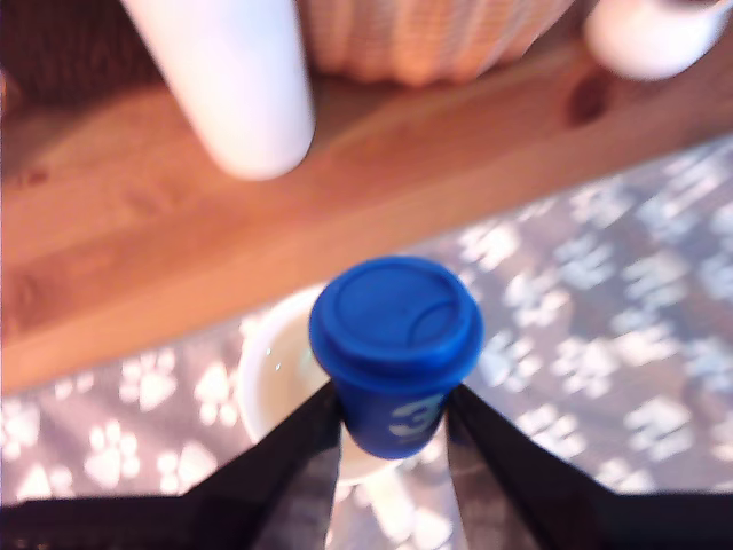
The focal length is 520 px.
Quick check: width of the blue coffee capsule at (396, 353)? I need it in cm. I'd put it at 3.0 cm.
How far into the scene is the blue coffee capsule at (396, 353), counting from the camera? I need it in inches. Roughly 3.5 in.
